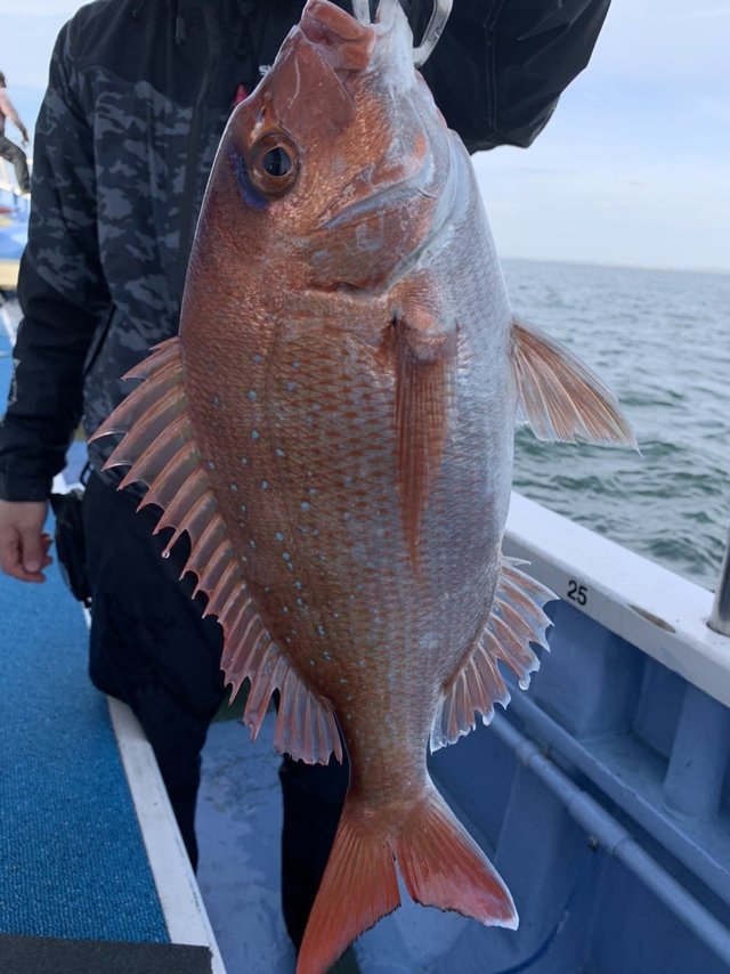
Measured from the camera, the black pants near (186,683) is 1.65 meters away.
